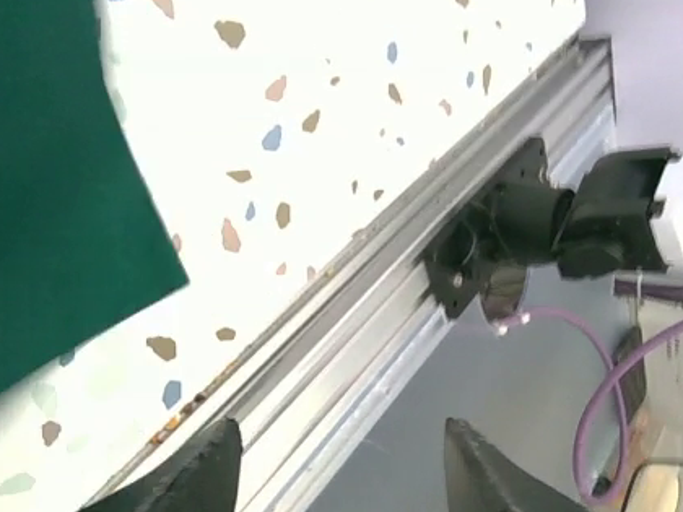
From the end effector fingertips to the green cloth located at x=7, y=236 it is 17.4 centimetres.
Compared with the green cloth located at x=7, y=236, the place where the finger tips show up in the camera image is lower.
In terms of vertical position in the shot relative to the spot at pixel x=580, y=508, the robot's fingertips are further up.
